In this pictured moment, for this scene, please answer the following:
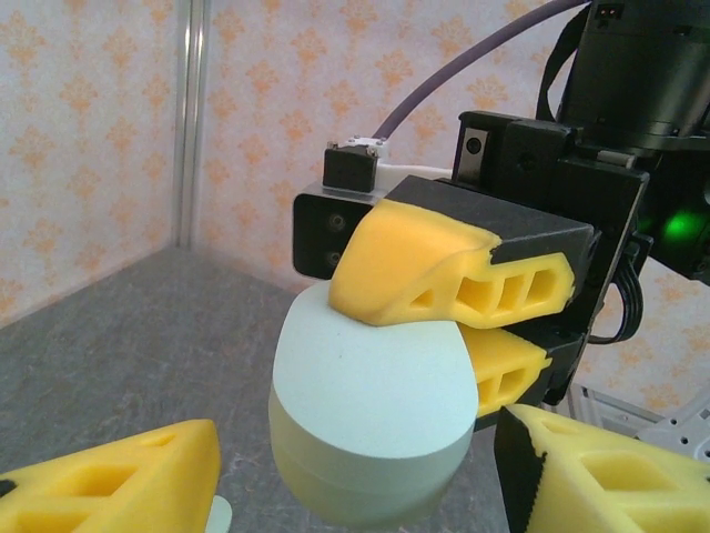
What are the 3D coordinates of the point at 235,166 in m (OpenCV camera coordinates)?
(-0.210, -0.187, 0.802)

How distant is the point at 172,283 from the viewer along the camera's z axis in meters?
0.744

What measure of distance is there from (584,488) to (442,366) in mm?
33

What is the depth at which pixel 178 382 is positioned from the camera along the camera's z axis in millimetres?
558

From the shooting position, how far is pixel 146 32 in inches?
25.68

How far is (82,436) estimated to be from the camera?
46.3cm

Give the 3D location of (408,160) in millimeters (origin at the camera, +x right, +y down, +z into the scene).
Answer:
(94, -171, 697)

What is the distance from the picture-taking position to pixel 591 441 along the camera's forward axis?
0.070m

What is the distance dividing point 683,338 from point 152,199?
0.909m

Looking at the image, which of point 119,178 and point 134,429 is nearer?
point 134,429

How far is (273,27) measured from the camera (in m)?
0.686

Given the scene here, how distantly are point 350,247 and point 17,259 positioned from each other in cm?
65.0

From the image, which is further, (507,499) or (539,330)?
(539,330)

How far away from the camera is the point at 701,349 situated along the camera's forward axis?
660mm

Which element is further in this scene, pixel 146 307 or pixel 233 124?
pixel 233 124

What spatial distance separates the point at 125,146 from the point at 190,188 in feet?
0.507

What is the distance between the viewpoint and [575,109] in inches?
7.47

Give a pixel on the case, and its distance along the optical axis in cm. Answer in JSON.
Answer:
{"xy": [377, 411], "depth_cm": 7.5}
